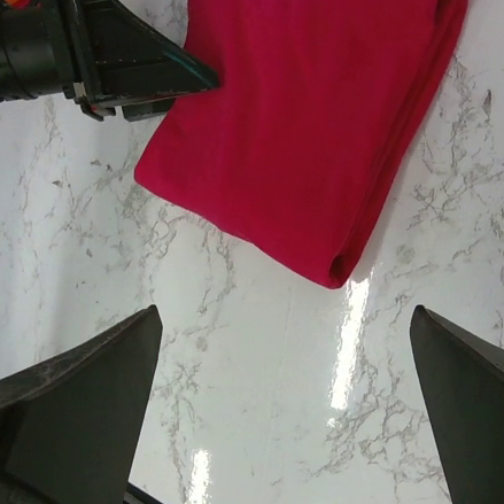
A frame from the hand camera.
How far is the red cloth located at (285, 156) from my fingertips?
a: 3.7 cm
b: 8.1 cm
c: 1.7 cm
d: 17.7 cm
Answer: d
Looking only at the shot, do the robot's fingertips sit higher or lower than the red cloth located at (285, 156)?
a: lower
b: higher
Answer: a
